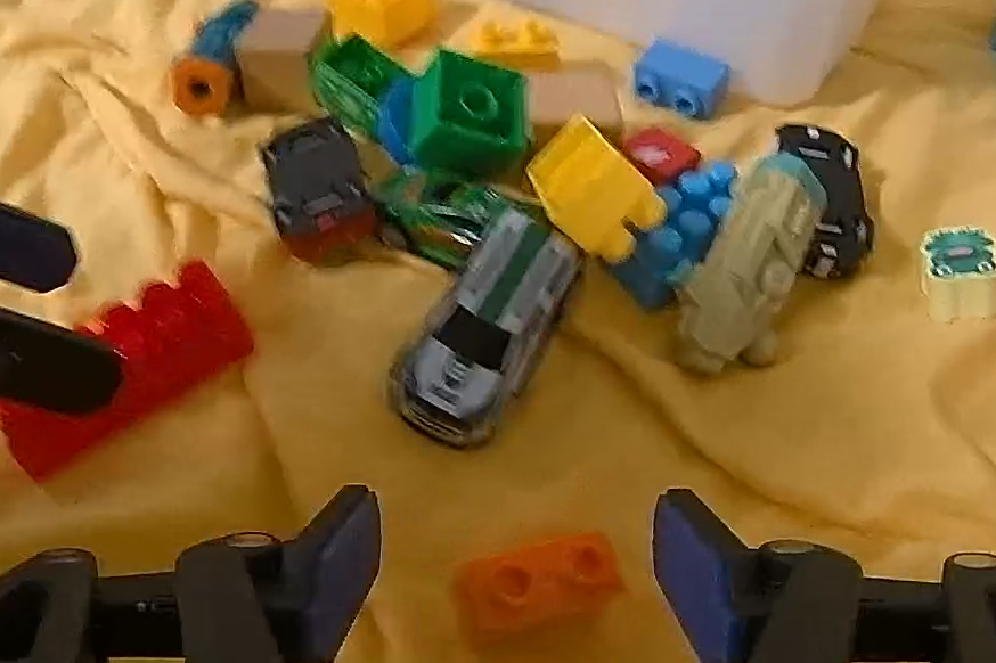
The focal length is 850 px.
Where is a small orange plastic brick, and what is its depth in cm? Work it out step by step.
Location: (541, 580)
Opposite edges: (456, 608), (619, 566)
Size in pixels = √((619 − 456)² + (608 − 566)²) = 168 px
Physical size ≈ 3.5 cm
Distance = focal length × physical size / size in pixels = 850 × 3.5 / 168 = 17.7 cm
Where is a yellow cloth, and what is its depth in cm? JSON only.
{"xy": [929, 455], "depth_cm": 19.8}
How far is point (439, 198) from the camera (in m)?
0.25
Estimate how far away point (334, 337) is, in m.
0.23
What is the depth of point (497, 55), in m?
0.30
